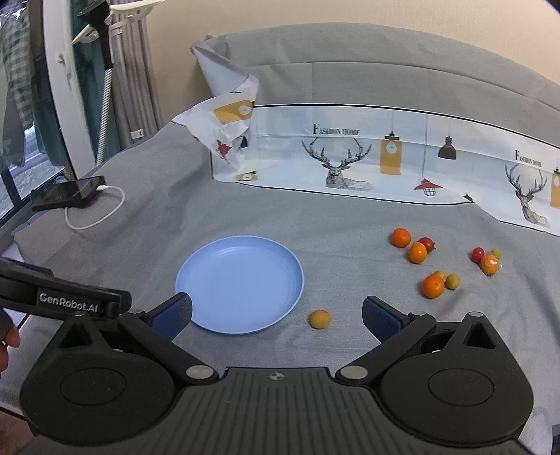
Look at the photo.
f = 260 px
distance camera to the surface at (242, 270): 416 mm
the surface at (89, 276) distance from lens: 305 mm
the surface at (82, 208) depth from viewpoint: 324 mm
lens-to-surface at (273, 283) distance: 391 mm
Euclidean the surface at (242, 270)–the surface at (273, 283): 59 mm
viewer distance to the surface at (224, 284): 395 mm
